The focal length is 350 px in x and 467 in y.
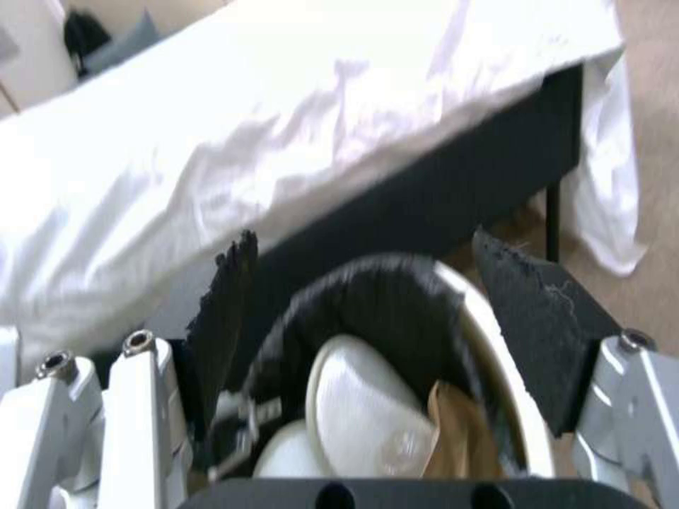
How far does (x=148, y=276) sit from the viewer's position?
1.603 feet

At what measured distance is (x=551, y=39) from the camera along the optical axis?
0.494 meters

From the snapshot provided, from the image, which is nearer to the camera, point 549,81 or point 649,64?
point 549,81

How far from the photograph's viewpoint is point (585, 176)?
0.635 meters

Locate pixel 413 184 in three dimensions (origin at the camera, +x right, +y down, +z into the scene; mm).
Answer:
(122, -91, 579)

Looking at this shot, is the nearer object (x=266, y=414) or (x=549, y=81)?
(x=266, y=414)

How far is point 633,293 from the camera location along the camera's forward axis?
65.9cm

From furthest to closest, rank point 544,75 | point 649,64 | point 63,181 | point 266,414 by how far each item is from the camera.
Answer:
point 649,64
point 544,75
point 63,181
point 266,414

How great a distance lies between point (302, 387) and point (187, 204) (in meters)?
0.262

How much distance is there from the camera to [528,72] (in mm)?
502

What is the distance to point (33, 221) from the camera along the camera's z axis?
42.9 cm

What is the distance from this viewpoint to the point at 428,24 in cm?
47.8

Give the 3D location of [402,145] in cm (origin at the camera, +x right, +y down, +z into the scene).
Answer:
(9.4, -12.5, 52.0)

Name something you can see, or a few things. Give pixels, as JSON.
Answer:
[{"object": "brown paper bag", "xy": [457, 431]}]

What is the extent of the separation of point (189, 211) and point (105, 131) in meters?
0.139

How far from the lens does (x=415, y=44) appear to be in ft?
1.573

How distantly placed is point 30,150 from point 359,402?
0.494 metres

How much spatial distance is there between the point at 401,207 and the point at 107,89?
482 mm
